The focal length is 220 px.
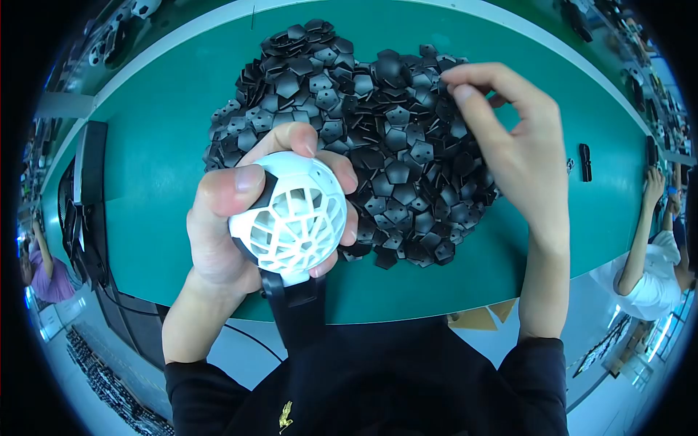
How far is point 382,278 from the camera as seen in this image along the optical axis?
206 millimetres

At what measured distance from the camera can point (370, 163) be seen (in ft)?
0.555

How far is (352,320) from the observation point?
0.214 m

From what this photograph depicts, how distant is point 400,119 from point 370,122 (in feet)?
0.081

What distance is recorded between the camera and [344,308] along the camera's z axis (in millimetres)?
211

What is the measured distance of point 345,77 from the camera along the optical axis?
0.505 ft

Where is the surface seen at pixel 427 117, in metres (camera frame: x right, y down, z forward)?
(0.053, -0.086, 0.167)

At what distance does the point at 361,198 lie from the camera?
17.0 centimetres

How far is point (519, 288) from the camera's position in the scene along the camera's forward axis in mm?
214

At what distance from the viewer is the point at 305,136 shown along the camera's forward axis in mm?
98

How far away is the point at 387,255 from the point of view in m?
0.200

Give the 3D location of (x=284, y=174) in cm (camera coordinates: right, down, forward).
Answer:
(-3.3, -2.0, 8.8)

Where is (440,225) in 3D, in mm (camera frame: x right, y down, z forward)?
(66, 3, 184)
